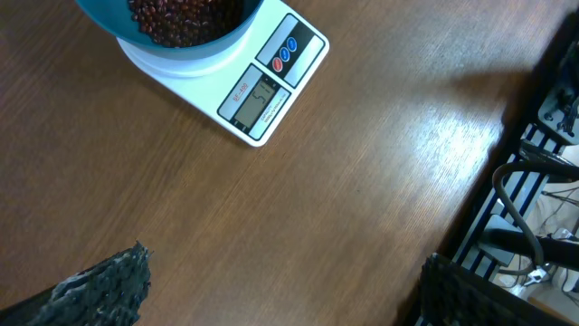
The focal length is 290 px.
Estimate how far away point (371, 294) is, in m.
0.351
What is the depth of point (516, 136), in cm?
38.2
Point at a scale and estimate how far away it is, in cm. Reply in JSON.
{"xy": [242, 84], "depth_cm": 31.9}
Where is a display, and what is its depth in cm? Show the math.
Pixel: (248, 113)
Edges: (241, 123), (268, 85)
Apparent size = √((268 − 241)² + (123 − 85)²) = 47 px
Actual size ≈ 5.1 cm
Distance = focal length × actual size ÷ apparent size = 290 × 5.1 ÷ 47 = 31.5 cm
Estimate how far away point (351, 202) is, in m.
0.352
